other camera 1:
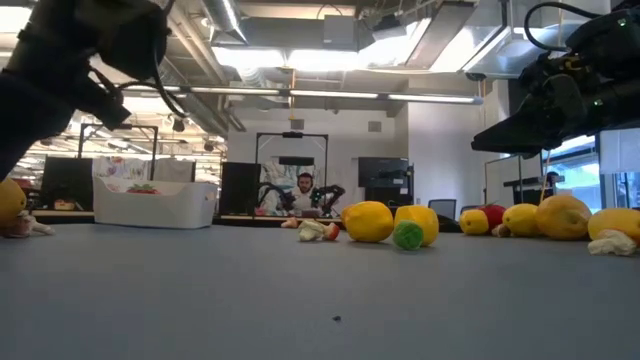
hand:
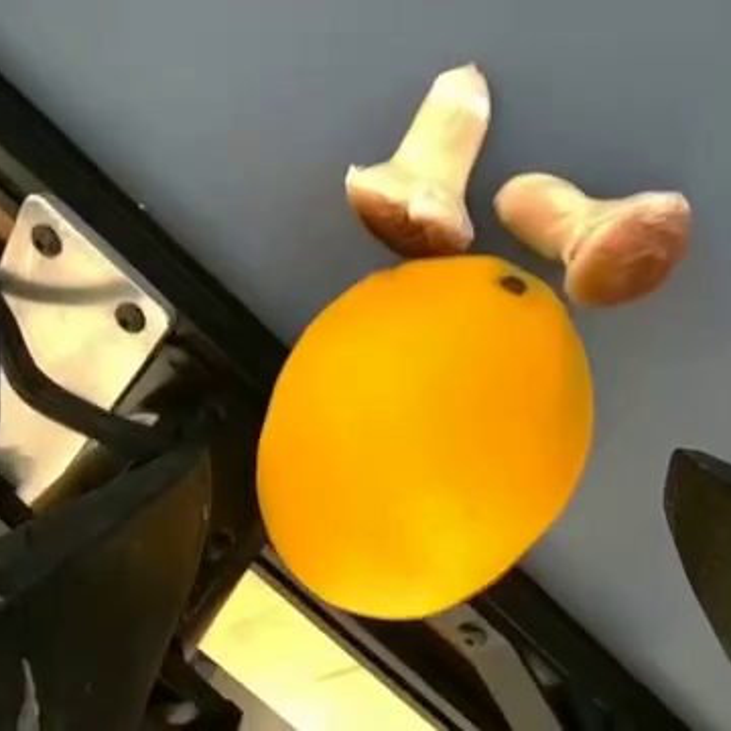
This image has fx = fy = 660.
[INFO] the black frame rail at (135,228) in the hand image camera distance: 7.6 inches
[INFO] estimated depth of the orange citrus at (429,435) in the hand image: 4.6 inches
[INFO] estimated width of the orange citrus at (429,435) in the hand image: 2.6 inches
